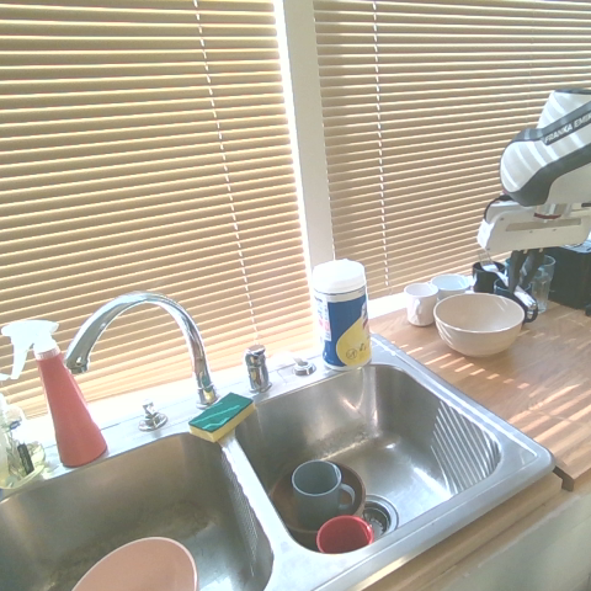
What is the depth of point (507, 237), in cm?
79.8
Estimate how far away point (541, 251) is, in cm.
84.5
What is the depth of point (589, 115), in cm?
51.4
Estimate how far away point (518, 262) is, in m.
0.870
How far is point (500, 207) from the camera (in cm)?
77.5
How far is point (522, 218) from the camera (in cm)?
78.2
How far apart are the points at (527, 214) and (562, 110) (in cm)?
16.5
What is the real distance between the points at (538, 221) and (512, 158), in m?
0.196
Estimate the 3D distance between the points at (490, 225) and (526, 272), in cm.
13.7
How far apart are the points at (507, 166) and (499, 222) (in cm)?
14.6
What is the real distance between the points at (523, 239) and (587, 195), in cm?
17.6
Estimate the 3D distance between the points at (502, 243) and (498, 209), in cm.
5.9
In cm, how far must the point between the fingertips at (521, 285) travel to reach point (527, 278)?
2.3
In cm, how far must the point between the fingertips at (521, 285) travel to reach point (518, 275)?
2.7
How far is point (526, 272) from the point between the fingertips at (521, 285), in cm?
3.9
